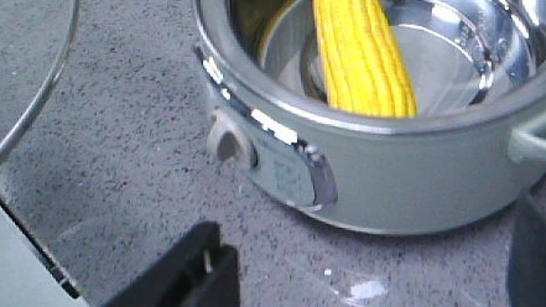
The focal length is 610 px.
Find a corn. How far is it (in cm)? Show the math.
Location: (365, 74)
Edge pixels: (318, 40), (389, 26)
Size in pixels = sqrt((389 - 318)^2 + (40 - 26)^2) = 72 px
Physical size ≈ 4.5 cm
Depth = focal length * physical size / size in pixels = 610 * 4.5 / 72 = 38.1 cm
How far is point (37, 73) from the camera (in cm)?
48.4
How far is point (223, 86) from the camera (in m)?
0.323
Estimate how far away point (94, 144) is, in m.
0.444
